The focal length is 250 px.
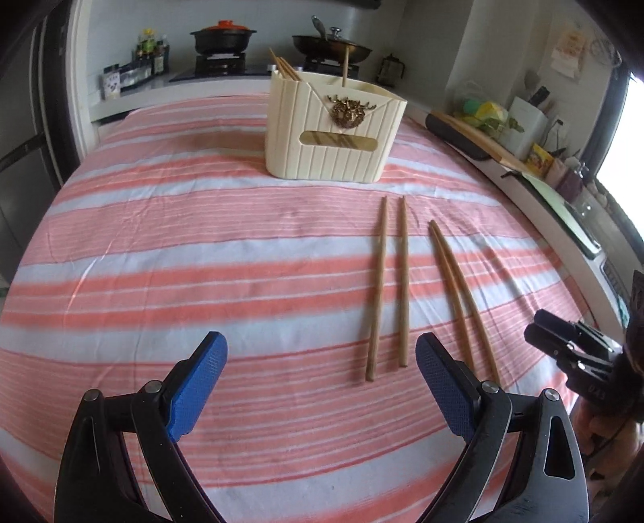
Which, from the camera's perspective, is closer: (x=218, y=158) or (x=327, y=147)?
(x=327, y=147)

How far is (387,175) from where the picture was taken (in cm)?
35.3

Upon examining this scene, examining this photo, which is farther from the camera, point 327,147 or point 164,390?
point 327,147

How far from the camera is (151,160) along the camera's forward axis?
0.276m

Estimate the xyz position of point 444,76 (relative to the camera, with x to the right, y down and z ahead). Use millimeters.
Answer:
(516, -789, 710)

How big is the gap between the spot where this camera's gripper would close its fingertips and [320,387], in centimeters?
4.6

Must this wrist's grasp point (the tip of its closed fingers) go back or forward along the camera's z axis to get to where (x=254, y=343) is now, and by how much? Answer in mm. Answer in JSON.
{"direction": "forward", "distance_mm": 27}

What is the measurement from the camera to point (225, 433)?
11.4 centimetres

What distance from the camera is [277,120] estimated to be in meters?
0.239

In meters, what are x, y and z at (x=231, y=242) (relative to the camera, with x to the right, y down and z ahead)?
(-0.079, -0.021, 0.211)

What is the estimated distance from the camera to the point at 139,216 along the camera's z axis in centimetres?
20.9

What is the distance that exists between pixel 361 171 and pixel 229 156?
7.16 inches

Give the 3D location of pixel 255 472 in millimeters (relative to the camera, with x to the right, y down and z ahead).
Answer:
(-37, 118, 102)

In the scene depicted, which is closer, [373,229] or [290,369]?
[290,369]

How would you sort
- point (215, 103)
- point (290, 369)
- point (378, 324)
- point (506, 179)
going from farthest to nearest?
point (215, 103)
point (506, 179)
point (378, 324)
point (290, 369)

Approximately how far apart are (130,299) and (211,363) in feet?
0.392

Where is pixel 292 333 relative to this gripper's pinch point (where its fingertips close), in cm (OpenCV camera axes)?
(-1.9, 1.2, 3.8)

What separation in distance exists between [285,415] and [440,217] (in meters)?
0.305

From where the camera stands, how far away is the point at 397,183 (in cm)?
34.3

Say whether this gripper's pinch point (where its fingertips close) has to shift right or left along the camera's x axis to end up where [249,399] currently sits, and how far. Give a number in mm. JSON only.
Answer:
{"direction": "left", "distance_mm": 43}

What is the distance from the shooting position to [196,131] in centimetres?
35.5

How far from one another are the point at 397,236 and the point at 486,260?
137 mm

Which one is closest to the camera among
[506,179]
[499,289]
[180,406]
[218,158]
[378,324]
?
[180,406]

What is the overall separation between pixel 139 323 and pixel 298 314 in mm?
123

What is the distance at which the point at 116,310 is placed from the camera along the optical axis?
14.4cm

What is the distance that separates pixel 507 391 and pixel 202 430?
24.2 cm

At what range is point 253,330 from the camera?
16.4cm
